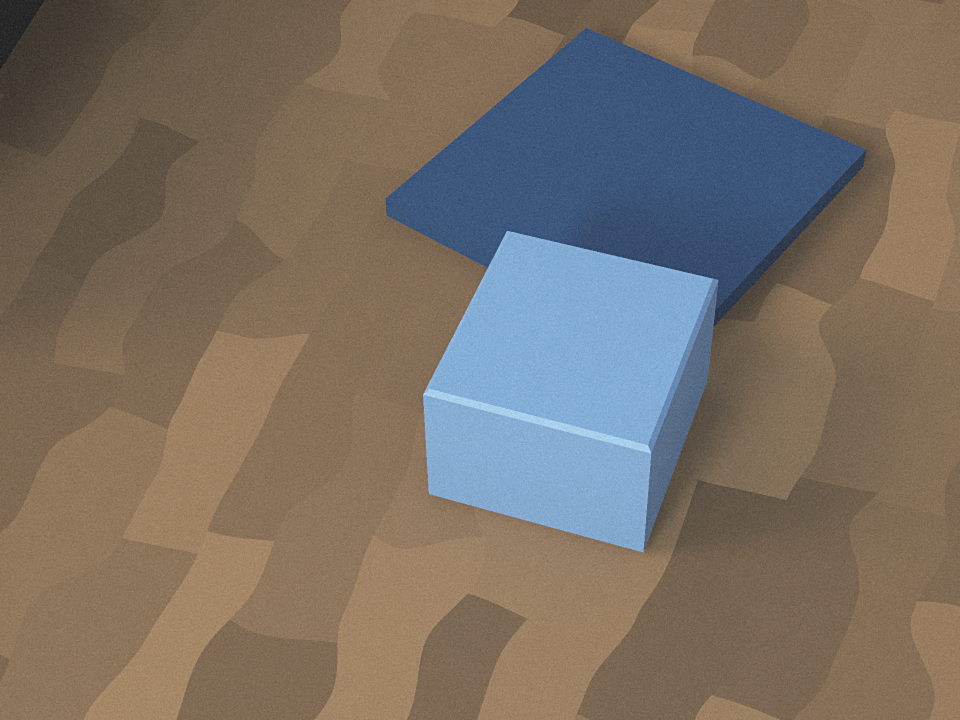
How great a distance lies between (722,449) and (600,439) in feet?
0.173

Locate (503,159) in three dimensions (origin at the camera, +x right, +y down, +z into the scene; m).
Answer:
(0.006, -0.053, 0.483)

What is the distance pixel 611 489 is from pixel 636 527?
12 millimetres

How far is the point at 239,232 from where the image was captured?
1.555 feet

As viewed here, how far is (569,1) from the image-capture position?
1.771 feet

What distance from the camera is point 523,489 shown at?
1.309 feet

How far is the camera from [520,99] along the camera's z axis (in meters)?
0.500

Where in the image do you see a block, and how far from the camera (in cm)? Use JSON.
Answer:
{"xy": [570, 389], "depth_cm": 38.7}

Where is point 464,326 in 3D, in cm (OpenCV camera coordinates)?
(-0.3, -0.7, 40.0)

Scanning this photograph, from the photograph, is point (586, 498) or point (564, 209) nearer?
point (586, 498)

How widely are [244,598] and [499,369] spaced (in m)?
0.074

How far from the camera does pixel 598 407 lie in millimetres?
383

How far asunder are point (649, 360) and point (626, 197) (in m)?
0.090

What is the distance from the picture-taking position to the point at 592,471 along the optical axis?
386 millimetres

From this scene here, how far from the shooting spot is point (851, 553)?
1.313ft

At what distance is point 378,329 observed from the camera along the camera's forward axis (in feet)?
1.474

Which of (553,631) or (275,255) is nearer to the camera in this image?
(553,631)

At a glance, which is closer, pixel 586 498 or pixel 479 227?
pixel 586 498
